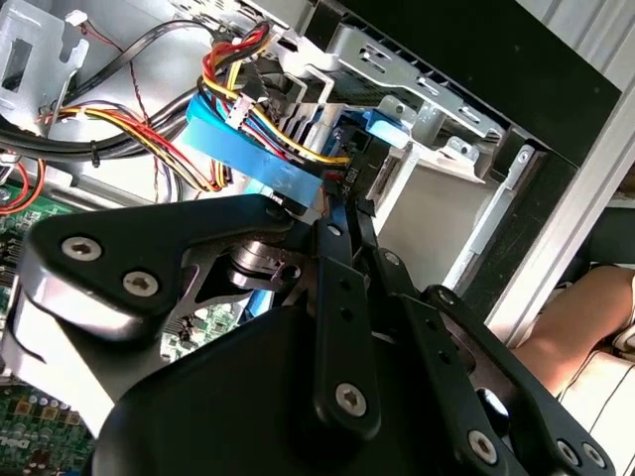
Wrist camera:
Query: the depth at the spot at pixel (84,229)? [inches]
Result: 2.8 in
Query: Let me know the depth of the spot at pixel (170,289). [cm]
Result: 7.0 cm
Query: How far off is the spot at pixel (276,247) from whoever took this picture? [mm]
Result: 108 mm
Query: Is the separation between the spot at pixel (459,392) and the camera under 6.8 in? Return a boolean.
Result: True
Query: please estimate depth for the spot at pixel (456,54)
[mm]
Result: 141 mm
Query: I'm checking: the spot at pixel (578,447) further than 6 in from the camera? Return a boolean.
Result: False
